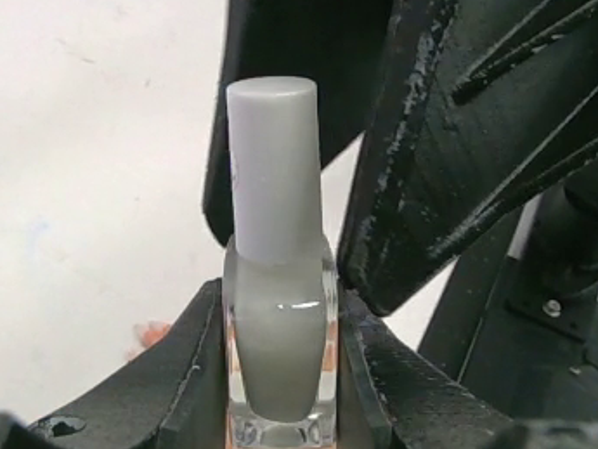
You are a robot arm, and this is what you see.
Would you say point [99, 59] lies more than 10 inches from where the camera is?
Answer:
yes
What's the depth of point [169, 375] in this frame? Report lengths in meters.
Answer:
0.094 meters
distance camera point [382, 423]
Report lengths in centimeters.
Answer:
7.8 centimeters
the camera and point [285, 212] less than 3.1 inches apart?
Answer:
no
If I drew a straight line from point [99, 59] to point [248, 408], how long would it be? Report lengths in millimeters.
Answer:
622 millimeters
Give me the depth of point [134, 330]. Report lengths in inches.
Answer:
19.1 inches
